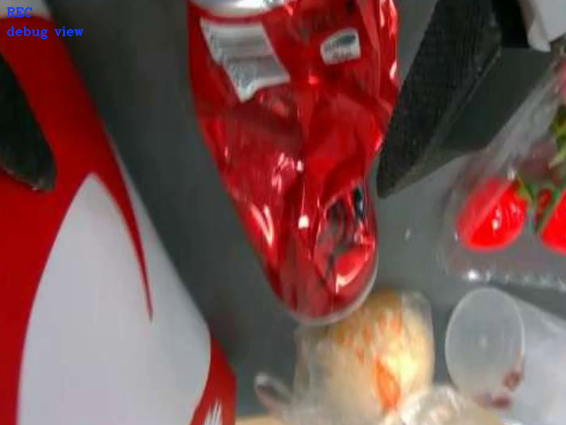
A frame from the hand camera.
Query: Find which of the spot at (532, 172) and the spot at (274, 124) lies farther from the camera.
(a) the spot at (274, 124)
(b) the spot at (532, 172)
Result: (b)
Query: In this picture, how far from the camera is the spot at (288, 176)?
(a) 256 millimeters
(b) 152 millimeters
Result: (b)
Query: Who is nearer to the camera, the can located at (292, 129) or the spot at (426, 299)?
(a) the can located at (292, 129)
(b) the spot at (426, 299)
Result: (a)
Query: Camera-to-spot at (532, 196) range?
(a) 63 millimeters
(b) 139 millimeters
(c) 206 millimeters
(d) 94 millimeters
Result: (c)
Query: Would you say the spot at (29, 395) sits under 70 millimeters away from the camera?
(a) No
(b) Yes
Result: (a)
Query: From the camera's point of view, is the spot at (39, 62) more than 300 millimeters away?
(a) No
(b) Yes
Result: (a)
